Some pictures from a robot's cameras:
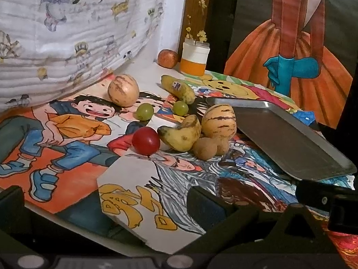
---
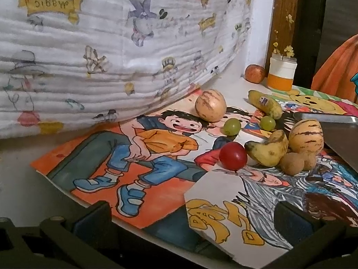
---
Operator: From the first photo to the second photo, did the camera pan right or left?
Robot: Left.
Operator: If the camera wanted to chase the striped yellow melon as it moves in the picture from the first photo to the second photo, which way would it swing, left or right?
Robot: Right.
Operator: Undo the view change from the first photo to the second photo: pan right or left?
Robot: Right.
